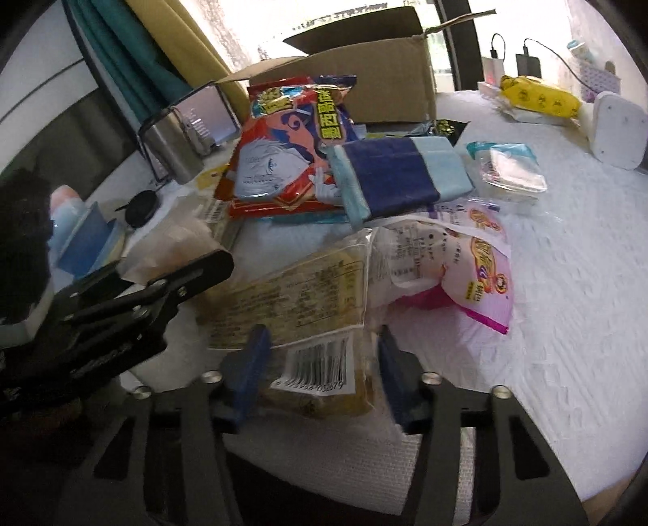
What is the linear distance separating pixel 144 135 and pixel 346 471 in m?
0.555

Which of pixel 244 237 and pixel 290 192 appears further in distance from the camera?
pixel 244 237

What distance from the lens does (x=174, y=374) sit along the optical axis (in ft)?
0.536

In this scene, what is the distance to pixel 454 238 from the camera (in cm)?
11.8

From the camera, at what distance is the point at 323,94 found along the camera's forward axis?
16.4 centimetres

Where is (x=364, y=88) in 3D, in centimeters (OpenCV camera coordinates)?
(5.3, -22.1, 25.3)

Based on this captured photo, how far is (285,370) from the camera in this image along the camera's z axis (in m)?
0.099

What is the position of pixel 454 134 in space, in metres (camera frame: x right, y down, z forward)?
(0.121, -0.119, 0.184)

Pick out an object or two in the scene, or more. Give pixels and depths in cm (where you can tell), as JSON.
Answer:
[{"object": "white-and-pink bag", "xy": [465, 271], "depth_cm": 10.6}, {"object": "clear yellowish packet", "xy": [299, 303]}, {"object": "blue-and-light-blue pack", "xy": [396, 177], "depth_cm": 14.4}, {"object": "white-covered worktop", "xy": [567, 283]}]

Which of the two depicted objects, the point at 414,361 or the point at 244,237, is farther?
the point at 244,237

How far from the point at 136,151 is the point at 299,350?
2.322 ft

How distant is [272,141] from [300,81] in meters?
0.083

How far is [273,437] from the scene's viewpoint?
0.379 ft

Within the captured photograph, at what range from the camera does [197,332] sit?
183 mm

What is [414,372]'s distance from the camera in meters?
0.080

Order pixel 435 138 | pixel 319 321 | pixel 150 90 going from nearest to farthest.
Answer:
pixel 319 321, pixel 435 138, pixel 150 90

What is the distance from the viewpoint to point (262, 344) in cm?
9.8

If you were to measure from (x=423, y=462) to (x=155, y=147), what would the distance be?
55.0 centimetres
